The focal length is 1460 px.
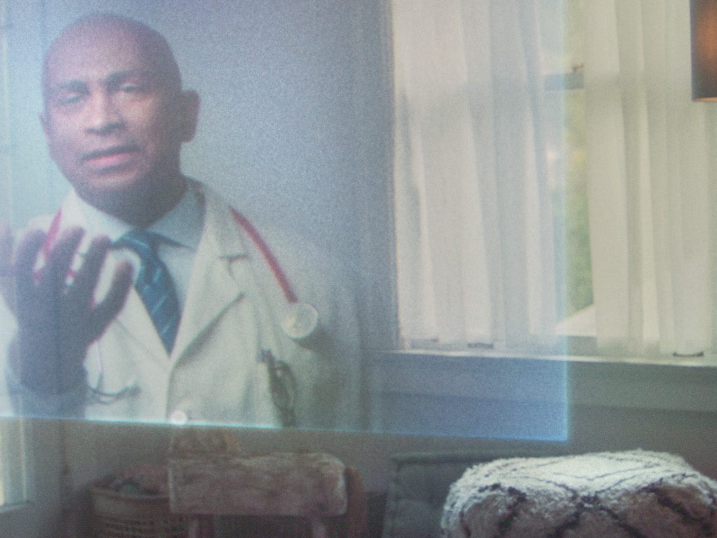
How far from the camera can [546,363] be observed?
149 inches

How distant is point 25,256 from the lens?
3.94 metres

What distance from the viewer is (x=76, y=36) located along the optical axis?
3793 millimetres

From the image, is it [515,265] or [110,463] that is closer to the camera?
[515,265]

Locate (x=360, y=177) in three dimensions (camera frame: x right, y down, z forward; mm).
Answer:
(0, -231, 3714)

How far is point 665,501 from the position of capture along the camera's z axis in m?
3.28

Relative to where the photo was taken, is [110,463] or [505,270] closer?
[505,270]

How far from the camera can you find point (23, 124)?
3886 mm

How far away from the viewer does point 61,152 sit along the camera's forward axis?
3847 millimetres

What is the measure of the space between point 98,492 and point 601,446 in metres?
1.48

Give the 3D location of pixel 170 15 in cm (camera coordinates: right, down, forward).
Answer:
(-49, -65, 372)

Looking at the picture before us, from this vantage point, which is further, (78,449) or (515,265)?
(78,449)

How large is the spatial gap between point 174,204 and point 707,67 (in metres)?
1.36

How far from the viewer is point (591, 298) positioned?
3987 millimetres

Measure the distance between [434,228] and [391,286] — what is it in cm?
18

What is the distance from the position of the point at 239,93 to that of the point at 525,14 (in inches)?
29.0

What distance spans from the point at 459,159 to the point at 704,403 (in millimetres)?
876

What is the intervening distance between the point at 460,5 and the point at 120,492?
1735 millimetres

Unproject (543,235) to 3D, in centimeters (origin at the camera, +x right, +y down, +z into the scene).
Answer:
(45, -8, 373)

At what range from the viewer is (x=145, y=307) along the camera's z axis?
3.86m

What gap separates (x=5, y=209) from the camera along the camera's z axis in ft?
12.9
